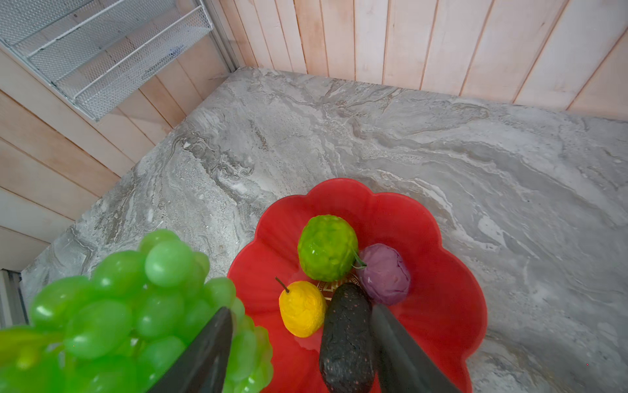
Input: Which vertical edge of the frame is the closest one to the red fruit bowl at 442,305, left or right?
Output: right
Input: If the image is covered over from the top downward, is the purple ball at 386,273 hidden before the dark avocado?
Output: yes
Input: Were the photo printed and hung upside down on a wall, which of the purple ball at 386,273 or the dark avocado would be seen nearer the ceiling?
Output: the dark avocado
